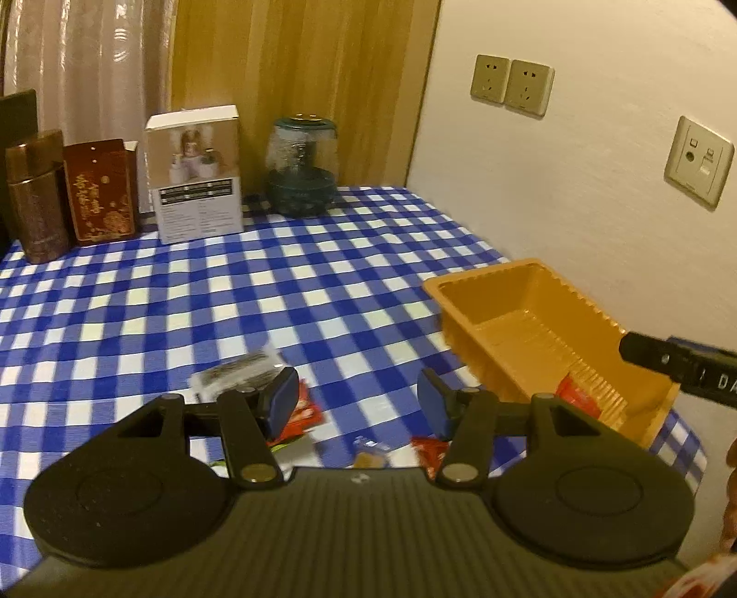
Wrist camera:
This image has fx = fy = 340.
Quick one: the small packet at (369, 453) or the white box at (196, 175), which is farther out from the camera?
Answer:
The white box
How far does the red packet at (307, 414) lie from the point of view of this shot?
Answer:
26.2 cm
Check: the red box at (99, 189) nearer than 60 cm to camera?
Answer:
Yes
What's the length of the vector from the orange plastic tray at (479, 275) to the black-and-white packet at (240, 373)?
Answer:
27.0 cm
